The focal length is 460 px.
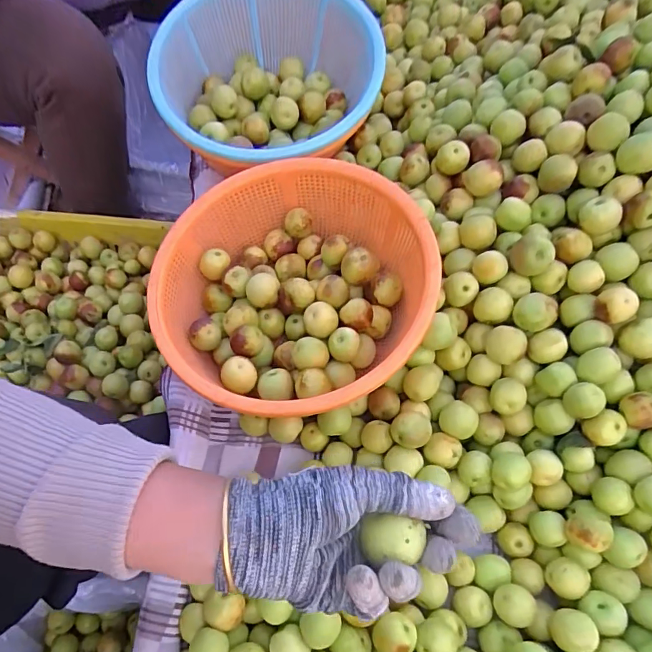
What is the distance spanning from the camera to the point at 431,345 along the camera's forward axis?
458 mm

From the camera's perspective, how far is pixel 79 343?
628mm

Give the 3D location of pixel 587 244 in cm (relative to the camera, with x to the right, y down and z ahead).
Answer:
(24.5, -7.2, 47.7)

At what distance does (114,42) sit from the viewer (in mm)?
1127

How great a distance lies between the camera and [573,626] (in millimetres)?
360

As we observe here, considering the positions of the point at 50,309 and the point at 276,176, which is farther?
the point at 50,309

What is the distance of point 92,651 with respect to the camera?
52.4 cm

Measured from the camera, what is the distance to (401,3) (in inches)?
33.61

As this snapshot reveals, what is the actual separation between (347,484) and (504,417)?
27.5cm

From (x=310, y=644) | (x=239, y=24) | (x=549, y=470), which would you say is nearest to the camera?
(x=310, y=644)

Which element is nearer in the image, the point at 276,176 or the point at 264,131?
the point at 276,176

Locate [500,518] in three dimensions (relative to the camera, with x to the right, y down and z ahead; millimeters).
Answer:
(163, 184, 428)

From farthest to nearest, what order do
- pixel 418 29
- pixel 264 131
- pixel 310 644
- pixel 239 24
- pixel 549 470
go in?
pixel 418 29 > pixel 239 24 > pixel 264 131 > pixel 549 470 > pixel 310 644

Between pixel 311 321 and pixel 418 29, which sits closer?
pixel 311 321

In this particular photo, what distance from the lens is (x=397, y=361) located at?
37.8 centimetres

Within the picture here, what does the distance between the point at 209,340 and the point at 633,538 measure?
416 millimetres

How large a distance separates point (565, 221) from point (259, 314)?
33.1 cm

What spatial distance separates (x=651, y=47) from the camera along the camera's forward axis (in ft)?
1.811

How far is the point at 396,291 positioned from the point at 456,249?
79 mm

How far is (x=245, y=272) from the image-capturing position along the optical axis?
479mm

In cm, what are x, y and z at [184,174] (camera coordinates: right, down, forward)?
(-26.3, -26.8, 86.7)

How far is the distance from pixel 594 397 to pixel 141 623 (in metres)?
0.434

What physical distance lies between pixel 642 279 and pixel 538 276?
9.2 cm
